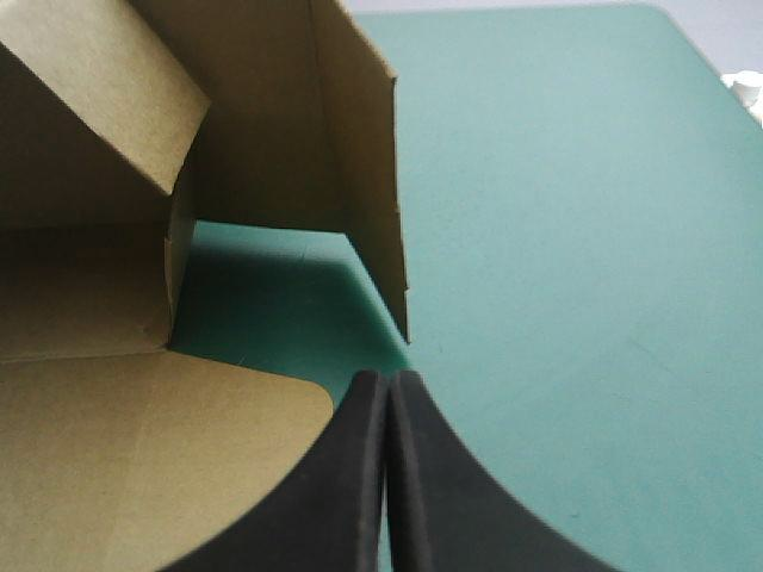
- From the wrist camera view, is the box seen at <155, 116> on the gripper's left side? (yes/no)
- yes
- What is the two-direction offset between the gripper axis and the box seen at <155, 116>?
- 9.2 cm to the left, 4.2 cm up
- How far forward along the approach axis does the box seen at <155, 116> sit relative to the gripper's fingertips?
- approximately 14.0 cm
